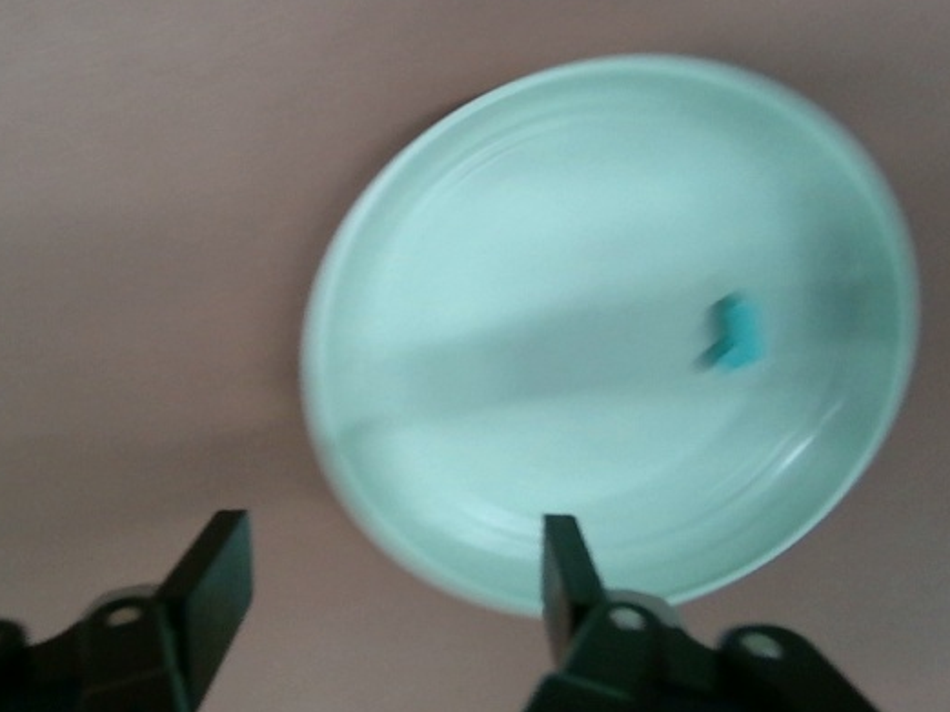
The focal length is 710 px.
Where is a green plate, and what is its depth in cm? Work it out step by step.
Position in the image: (406, 394)
Edge pixels: (301, 361), (916, 307)
Apparent size = √((916 − 301)² + (361 − 307)²) = 617 px
Actual size ≈ 19.9 cm
Distance = focal length × actual size ÷ apparent size = 710 × 19.9 ÷ 617 = 22.9 cm
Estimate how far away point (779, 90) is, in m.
0.229
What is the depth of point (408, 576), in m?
0.288
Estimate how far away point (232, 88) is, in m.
0.225
